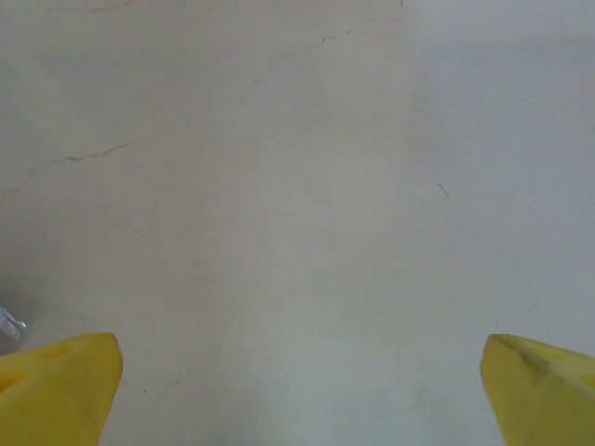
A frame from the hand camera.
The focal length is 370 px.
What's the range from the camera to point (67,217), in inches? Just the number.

8.3

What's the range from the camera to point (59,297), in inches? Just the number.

7.3

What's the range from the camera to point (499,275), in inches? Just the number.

6.4

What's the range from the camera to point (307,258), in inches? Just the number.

7.0

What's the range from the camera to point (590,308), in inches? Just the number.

5.9

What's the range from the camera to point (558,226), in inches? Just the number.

6.7

